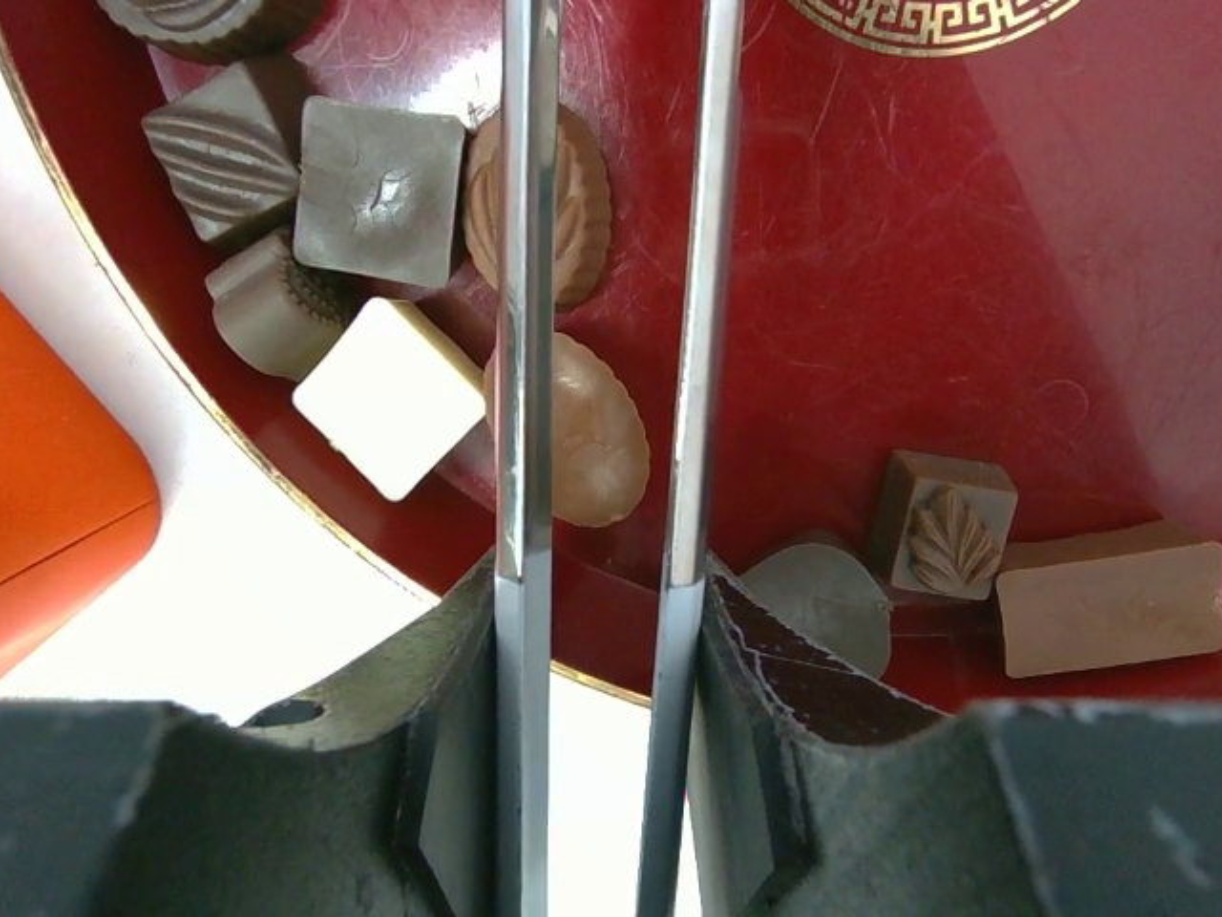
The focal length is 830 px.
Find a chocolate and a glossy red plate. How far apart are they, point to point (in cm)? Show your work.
Chocolate: at (1114, 593), depth: about 13.9 cm
Glossy red plate: at (1074, 285), depth: about 14.0 cm
Offset across the image: about 5.3 cm
Depth offset = 14.0 - 13.9 = 0.1 cm
Total distance = sqrt(offset across the image^2 + depth offset^2) = sqrt(5.3^2 + 0.1^2) = 5.3 cm
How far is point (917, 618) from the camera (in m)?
0.157
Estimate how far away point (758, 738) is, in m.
0.064
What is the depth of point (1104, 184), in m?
0.135
